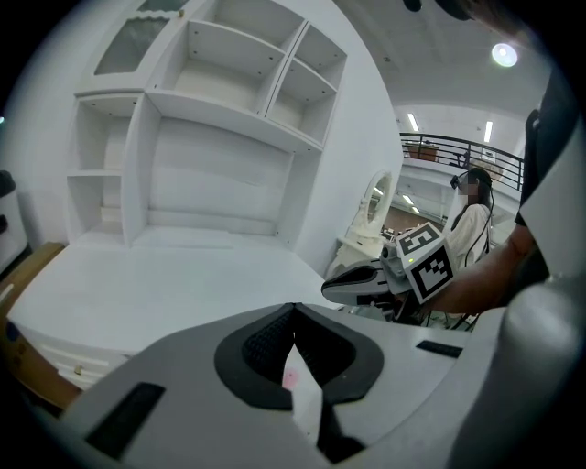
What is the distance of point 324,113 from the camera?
0.525 meters

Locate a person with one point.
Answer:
(472, 220)

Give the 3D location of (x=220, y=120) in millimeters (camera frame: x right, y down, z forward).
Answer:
(-284, -459, 420)

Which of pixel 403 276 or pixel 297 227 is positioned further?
pixel 297 227

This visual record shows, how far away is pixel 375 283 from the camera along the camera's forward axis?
0.566 ft

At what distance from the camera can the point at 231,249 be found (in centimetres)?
55.2

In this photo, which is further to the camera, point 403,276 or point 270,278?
point 270,278

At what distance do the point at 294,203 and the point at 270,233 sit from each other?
0.823 feet

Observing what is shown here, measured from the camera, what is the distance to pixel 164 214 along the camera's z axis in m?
0.509

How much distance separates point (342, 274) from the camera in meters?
0.227

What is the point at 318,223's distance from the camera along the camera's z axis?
3.552 feet

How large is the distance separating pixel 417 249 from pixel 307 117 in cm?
82.7

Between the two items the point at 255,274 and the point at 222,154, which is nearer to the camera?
the point at 255,274

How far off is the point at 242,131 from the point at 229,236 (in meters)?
0.504

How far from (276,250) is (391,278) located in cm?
56.0

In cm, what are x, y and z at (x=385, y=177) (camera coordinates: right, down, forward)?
(108.7, -67.9, 136.4)

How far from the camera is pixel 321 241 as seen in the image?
3.935ft

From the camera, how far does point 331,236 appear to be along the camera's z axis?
1.256m
